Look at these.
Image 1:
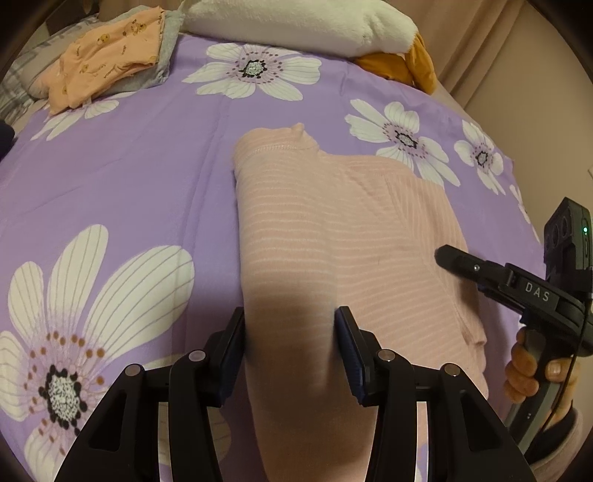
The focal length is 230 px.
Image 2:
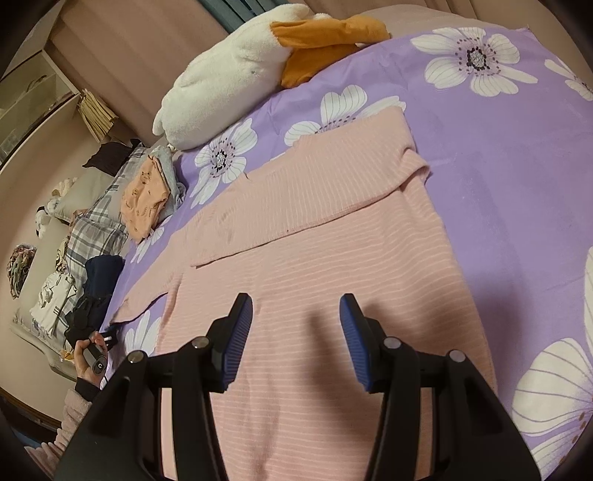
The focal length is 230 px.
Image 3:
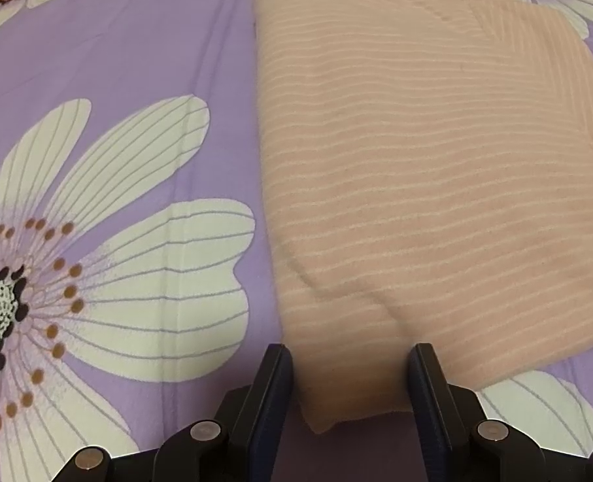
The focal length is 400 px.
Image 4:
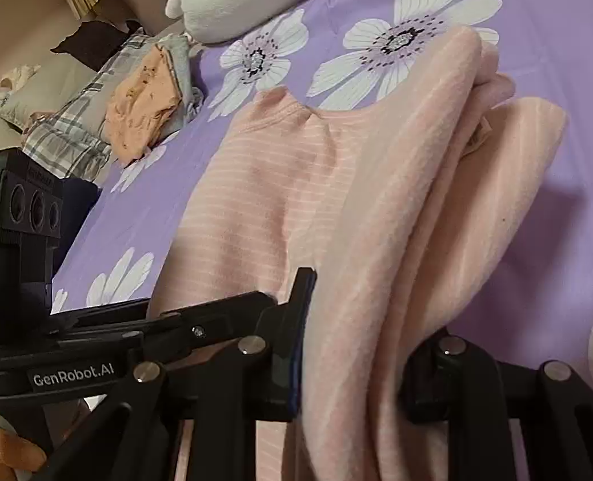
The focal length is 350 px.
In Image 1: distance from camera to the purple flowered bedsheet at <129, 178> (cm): 16
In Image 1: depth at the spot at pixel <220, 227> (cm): 16
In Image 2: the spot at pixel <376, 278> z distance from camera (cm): 16
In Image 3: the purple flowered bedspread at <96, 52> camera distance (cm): 24
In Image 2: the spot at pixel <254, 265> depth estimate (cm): 24
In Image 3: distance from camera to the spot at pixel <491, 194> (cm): 13
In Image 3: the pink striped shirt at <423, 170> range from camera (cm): 14
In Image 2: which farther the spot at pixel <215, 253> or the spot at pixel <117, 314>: spot at pixel <117, 314>
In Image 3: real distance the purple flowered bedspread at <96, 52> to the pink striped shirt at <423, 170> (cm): 24
